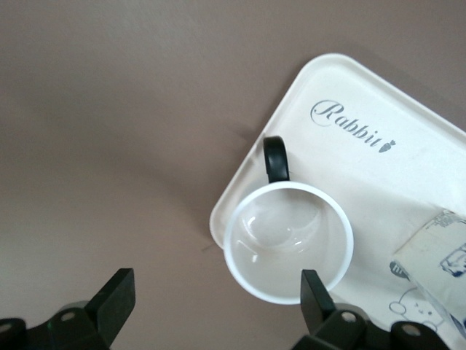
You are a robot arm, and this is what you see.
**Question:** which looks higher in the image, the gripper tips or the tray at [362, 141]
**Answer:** The tray at [362, 141] is higher in the image.

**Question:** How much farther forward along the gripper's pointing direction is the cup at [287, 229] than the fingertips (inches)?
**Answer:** Roughly 5.1 in ahead of the tips.

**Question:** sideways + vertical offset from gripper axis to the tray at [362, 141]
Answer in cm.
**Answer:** In the tool frame, pointing the fingers straight at the tray at [362, 141] calls for a shift of 13.5 cm to the right and 8.8 cm up.

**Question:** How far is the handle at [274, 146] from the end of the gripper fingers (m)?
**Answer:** 0.109 m.

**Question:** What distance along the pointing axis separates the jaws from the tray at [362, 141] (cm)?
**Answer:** About 11.9 cm along the axis.

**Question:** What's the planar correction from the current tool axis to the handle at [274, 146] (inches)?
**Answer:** The sideways and vertical offset from the gripper's axis to the handle at [274, 146] is 1.6 in to the right and 3.2 in up.

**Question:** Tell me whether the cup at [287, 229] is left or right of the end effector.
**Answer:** Going by the photo, right.

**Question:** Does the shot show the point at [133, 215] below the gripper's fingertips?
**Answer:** No.

